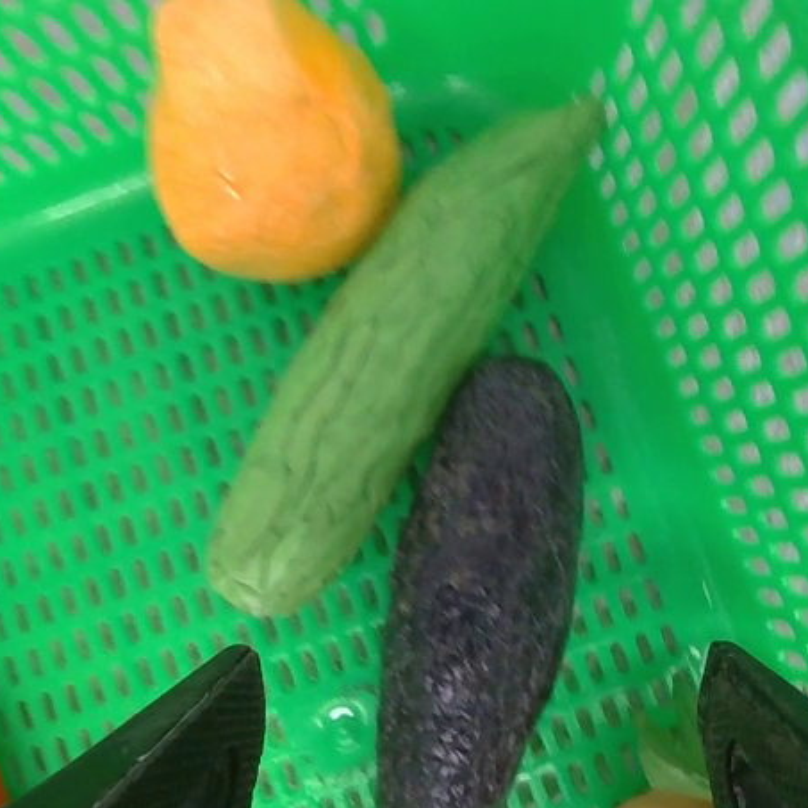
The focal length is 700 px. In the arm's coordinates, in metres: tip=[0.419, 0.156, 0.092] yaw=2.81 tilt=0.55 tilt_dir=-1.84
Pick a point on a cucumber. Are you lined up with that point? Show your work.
Cucumber: pixel (380, 391)
Going straight down, the gripper lands at: (489, 627)
Error right in the picture: about -0.023 m
Error up in the picture: about 0.047 m
Picture right, in the arm's axes = (cos(yaw), sin(yaw)) = (cos(2.81), sin(2.81)) = (-0.946, 0.326)
Picture up, in the arm's axes = (-sin(yaw), cos(yaw)) = (-0.326, -0.946)
Move = error right * picture right + error up * picture up = -0.023 * (-0.946, 0.326) + 0.047 * (-0.326, -0.946) = (0.006, -0.052) m
Target = tip + move = (0.419, 0.156) + (0.006, -0.052) = (0.425, 0.104) m
Length of the move = sqrt(0.006^2 + (-0.052)^2) = 0.052 m
Lined up (within 0.02 m)? 0.052 >= 0.02, so no
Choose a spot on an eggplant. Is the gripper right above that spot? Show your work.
Eggplant: pixel (487, 571)
Going straight down, the gripper lands at: (489, 627)
Error right in the picture: about 0.000 m
Error up in the picture: about 0.010 m
Picture right, in the arm's axes = (cos(yaw), sin(yaw)) = (cos(2.81), sin(2.81)) = (-0.946, 0.326)
Picture up, in the arm's axes = (-sin(yaw), cos(yaw)) = (-0.326, -0.946)
Move = error right * picture right + error up * picture up = 0.000 * (-0.946, 0.326) + 0.010 * (-0.326, -0.946) = (-0.003, -0.009) m
Target = tip + move = (0.419, 0.156) + (-0.003, -0.009) = (0.416, 0.147) m
Length of the move = sqrt((-0.003)^2 + (-0.009)^2) = 0.009 m
Lined up (within 0.02 m)? 0.009 < 0.02, so yes
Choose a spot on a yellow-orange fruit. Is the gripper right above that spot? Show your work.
Yellow-orange fruit: pixel (268, 134)
Going straight down, the gripper lands at: (489, 627)
Error right in the picture: about -0.042 m
Error up in the picture: about 0.094 m
Picture right, in the arm's axes = (cos(yaw), sin(yaw)) = (cos(2.81), sin(2.81)) = (-0.946, 0.326)
Picture up, in the arm's axes = (-sin(yaw), cos(yaw)) = (-0.326, -0.946)
Move = error right * picture right + error up * picture up = -0.042 * (-0.946, 0.326) + 0.094 * (-0.326, -0.946) = (0.009, -0.103) m
Target = tip + move = (0.419, 0.156) + (0.009, -0.103) = (0.428, 0.053) m
Length of the move = sqrt(0.009^2 + (-0.103)^2) = 0.103 m
Lined up (within 0.02 m)? 0.103 >= 0.02, so no
